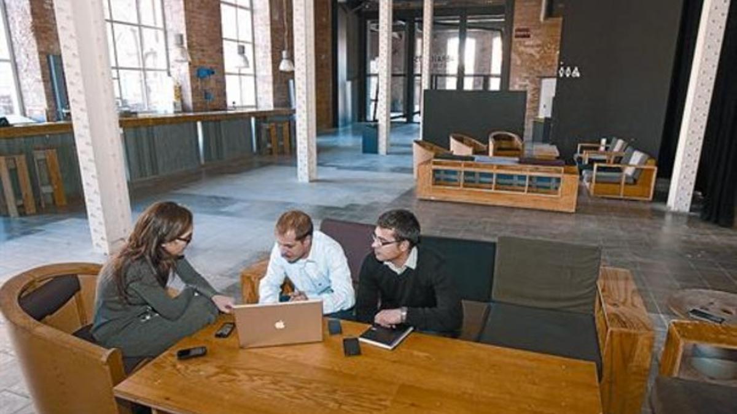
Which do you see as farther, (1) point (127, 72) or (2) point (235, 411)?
(1) point (127, 72)

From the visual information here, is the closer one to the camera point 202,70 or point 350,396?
point 350,396

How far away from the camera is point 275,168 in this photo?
10031 mm

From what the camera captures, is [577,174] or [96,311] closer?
[96,311]

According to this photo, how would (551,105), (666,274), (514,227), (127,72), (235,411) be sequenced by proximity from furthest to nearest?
(551,105) > (127,72) > (514,227) > (666,274) > (235,411)

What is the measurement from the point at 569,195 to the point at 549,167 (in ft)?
1.56

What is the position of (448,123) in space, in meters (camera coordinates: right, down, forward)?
(1.91, -1.99, 11.20)

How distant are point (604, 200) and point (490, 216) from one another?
2285 millimetres

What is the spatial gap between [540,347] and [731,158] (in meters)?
5.12

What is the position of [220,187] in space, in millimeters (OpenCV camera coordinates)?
(-2551, -327, 8078)

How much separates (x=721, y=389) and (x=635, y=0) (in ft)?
30.0

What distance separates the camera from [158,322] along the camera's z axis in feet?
6.73

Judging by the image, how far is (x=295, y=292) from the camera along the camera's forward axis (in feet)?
7.91

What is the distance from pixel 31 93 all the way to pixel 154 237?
779cm

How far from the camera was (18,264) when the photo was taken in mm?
4484

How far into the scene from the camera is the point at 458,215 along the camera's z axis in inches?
255

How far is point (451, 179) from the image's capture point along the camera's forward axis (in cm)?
721

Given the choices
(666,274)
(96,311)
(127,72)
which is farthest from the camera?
(127,72)

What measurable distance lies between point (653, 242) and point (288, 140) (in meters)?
9.02

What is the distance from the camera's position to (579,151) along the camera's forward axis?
32.3ft

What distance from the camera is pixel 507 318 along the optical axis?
9.14 feet

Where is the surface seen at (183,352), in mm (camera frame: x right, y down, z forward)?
(-699, 554, 1779)

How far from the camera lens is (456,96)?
11.0 m
